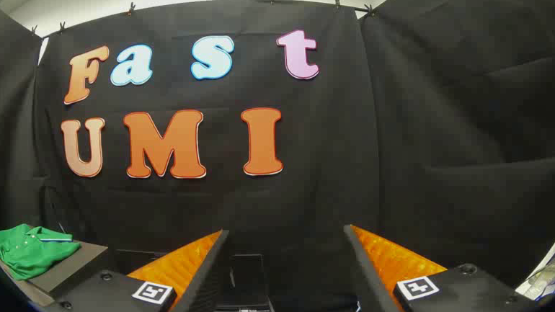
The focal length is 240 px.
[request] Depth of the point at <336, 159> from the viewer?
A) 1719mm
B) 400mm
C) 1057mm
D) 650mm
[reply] C
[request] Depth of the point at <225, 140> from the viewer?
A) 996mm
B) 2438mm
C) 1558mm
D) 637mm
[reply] A
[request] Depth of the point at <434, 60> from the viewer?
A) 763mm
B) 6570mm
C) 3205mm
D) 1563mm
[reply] A
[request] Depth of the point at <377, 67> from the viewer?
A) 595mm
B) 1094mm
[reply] B
